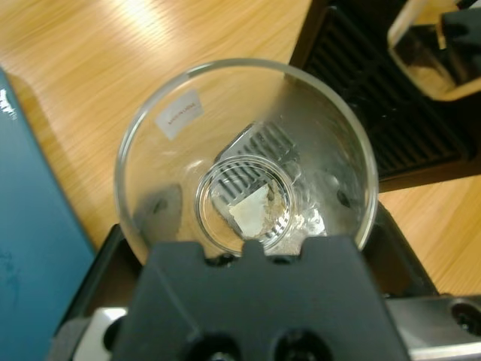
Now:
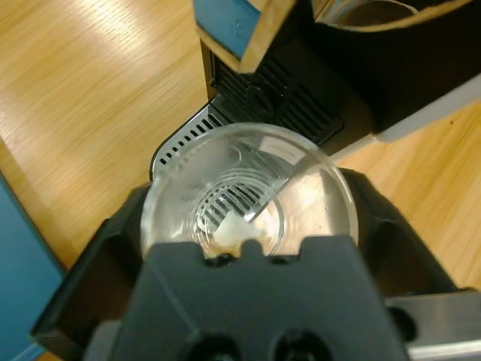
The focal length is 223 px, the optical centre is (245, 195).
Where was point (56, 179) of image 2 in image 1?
[107, 179]
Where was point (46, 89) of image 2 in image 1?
[102, 84]
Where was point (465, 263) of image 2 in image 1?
out of view
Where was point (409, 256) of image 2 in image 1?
on the gripper
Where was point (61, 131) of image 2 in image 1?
[115, 129]
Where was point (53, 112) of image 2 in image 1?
[108, 109]
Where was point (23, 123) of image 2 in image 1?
[76, 118]
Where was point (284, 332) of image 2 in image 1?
on the gripper
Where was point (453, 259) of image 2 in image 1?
out of view
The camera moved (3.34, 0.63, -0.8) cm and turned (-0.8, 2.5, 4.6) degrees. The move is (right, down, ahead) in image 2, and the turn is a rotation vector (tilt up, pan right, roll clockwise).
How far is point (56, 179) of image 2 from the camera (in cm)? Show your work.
Match in image 1: (107, 179)
Lens distortion: small
With the camera's turn undone = (107, 179) rotated by (0.8, -2.5, -4.6) degrees = (92, 187)
Shift in x = 92 − 56 = 36 px
Pixels from centre = 92 − 245 = -153 px
Depth = (focal length × move right − pixels from centre × move ahead) ÷ shift = (223 × 3.34 − (-153) × (-0.8)) ÷ 36 = (744.82 − 122.4) ÷ 36 = 622.42 ÷ 36 = 17.3 cm
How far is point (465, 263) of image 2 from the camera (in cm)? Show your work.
Match in image 1: out of view, so can't triangulate
Estimated depth ≈ 20.9 cm
